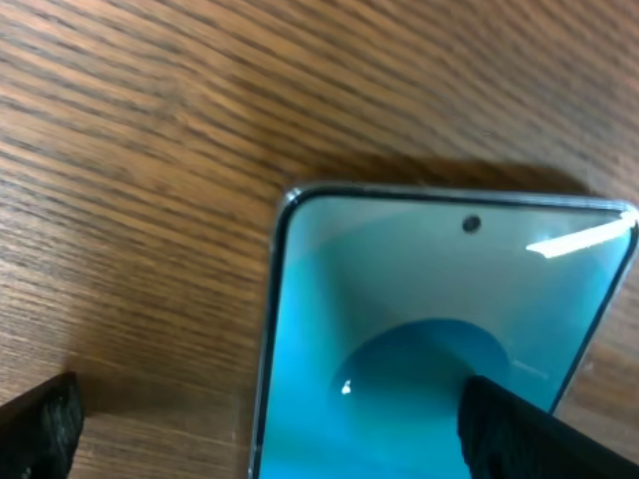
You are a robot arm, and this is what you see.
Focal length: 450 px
**Question:** Please give distance of the spot at (74, 224) from the spot at (198, 168). [m]
**Answer:** 0.025 metres.

**Question:** how far apart the spot at (56, 193) and the spot at (407, 300)
[A] 0.047 metres
[B] 0.023 metres
[C] 0.033 metres
[D] 0.067 metres
**Answer:** [D]

**Question:** What's the distance from my viewpoint to the spot at (407, 300)?
[A] 0.191 metres
[B] 0.914 metres
[C] 0.418 metres
[D] 0.088 metres
**Answer:** [D]

**Question:** Length of the straight line joining the spot at (580, 104) and the spot at (115, 397)?
[A] 0.237 metres
[B] 0.052 metres
[C] 0.507 metres
[D] 0.110 metres
**Answer:** [D]

**Question:** What is the distance between the camera and the spot at (56, 193)?
[A] 0.112 metres
[B] 0.048 metres
[C] 0.073 metres
**Answer:** [C]

**Question:** Camera-to-spot at (115, 397) range?
[A] 0.067 metres
[B] 0.094 metres
**Answer:** [B]

**Question:** Is the spot at (580, 104) more than 0.05 metres from where the picture was taken?
[A] No
[B] Yes
**Answer:** [B]

